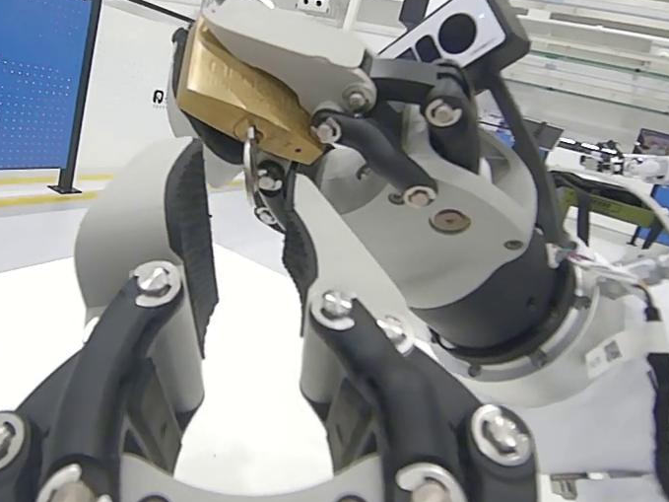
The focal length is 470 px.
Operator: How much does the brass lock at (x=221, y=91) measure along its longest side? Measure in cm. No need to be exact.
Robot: My estimate is 5 centimeters.
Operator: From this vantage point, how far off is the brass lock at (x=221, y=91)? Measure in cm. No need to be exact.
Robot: Estimated at 12 centimeters.
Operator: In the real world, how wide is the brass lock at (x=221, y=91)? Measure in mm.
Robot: That'd be about 22 millimeters.
